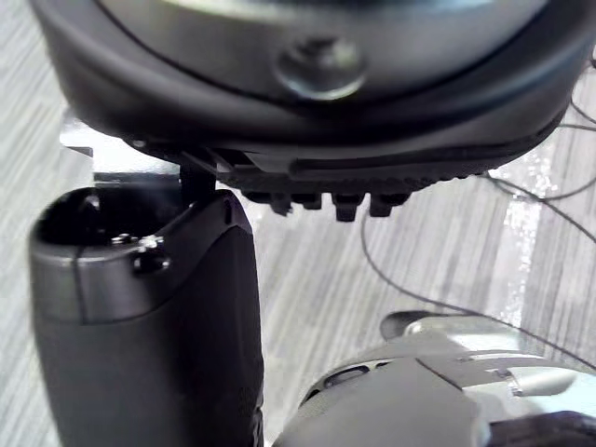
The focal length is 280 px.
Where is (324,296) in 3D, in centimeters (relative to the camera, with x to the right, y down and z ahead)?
(4.5, 15.0, 61.0)

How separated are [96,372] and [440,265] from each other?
26.54 inches

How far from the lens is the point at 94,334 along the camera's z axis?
0.141ft

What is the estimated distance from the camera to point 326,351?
1.958ft

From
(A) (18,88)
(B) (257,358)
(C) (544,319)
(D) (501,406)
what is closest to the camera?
(B) (257,358)

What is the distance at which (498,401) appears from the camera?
0.415 feet

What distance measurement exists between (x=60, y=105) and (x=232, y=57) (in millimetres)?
1200

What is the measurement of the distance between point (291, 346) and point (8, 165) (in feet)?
3.744

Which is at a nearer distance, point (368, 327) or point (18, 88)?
point (368, 327)

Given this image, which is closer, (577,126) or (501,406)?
(501,406)

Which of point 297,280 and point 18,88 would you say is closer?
point 297,280

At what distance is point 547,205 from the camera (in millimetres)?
595

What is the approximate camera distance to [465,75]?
41 millimetres

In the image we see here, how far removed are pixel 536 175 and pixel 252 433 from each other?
2.577ft

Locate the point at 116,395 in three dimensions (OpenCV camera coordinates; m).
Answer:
(-0.030, 0.027, 0.045)

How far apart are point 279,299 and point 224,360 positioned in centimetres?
59.4

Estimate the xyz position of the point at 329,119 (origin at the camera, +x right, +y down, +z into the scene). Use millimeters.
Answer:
(4, -17, 45)

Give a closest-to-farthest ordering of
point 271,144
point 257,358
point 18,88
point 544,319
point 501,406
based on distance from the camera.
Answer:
point 271,144, point 257,358, point 501,406, point 544,319, point 18,88

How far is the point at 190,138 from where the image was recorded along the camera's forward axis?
0.049 m

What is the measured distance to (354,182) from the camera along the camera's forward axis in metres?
0.063

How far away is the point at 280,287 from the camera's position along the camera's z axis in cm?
63.9

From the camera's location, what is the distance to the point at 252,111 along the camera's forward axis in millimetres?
45

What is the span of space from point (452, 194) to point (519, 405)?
1.926 feet
